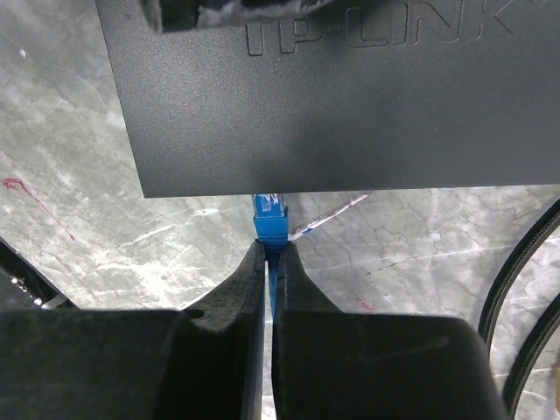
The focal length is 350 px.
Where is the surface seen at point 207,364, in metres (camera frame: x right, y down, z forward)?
(-0.011, 0.022, 0.048)

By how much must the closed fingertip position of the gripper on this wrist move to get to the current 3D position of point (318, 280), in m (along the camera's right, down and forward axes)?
(0.020, 0.015, 0.013)

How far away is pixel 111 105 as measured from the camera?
137 mm

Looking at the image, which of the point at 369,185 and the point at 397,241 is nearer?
the point at 369,185

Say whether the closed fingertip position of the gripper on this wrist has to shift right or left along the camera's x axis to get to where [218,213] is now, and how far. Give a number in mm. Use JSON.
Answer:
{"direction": "left", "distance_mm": 25}

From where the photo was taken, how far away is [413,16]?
0.095m

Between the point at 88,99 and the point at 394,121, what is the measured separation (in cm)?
11.8

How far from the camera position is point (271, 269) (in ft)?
0.378

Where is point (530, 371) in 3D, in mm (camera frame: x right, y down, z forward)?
(120, 80, 167)

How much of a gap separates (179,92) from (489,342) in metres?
0.172

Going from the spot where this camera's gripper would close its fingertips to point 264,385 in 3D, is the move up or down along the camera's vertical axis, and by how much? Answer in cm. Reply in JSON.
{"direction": "down", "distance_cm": 2.7}

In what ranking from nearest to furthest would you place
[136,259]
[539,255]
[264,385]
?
[264,385] < [539,255] < [136,259]

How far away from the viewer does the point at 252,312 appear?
0.077m

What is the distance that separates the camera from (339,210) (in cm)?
14.7

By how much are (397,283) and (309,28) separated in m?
0.114

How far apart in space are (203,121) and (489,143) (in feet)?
0.301

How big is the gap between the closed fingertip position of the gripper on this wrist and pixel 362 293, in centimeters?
4.8

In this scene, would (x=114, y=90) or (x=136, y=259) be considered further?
(x=136, y=259)

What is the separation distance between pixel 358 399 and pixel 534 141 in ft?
0.369

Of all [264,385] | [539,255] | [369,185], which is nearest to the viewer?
[264,385]

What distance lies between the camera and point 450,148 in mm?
109

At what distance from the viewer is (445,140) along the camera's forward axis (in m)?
0.109

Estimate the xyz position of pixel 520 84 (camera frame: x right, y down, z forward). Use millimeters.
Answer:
(69, -37, 101)

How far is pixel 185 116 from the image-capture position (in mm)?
112

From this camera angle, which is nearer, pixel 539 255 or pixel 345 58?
pixel 345 58

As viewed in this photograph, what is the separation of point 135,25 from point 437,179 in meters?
0.107

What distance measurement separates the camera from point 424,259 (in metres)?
0.152
